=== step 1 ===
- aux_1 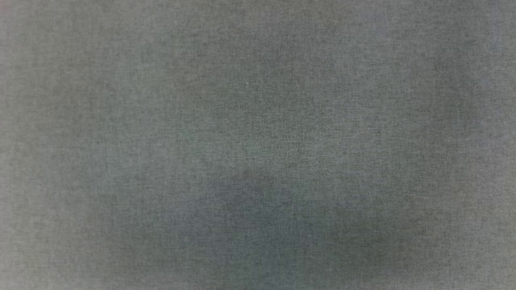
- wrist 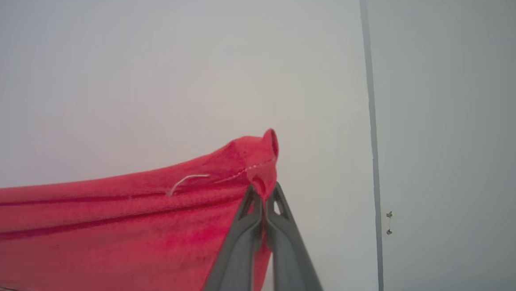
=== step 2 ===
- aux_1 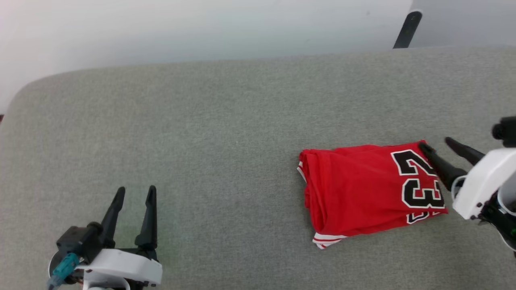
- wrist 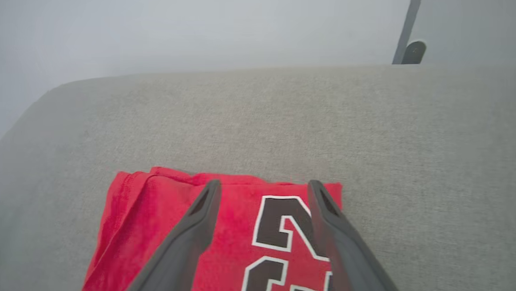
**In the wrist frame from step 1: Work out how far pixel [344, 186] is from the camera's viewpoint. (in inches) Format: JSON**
{"value_in": 15.9}

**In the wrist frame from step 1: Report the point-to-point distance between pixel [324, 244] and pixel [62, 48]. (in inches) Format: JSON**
{"value_in": 24.1}

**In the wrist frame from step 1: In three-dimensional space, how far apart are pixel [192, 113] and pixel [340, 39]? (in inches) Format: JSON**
{"value_in": 12.1}

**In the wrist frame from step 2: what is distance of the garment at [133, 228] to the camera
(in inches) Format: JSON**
{"value_in": 7.3}

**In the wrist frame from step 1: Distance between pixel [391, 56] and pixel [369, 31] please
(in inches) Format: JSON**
{"value_in": 2.4}

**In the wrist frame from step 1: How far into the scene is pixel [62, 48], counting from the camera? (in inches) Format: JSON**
{"value_in": 15.8}

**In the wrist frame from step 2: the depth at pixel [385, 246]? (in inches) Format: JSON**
{"value_in": 7.1}

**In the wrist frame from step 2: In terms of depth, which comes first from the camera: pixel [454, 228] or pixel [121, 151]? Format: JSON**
{"value": "pixel [454, 228]"}

